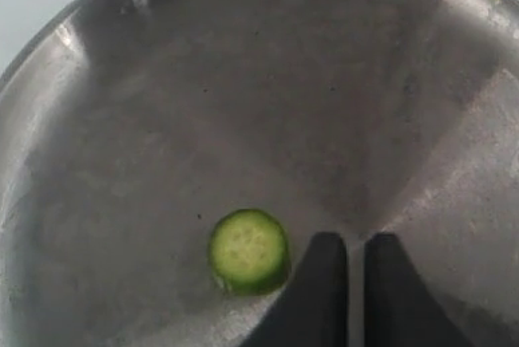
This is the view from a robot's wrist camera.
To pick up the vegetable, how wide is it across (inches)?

1.0 inches

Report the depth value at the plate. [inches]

9.2 inches

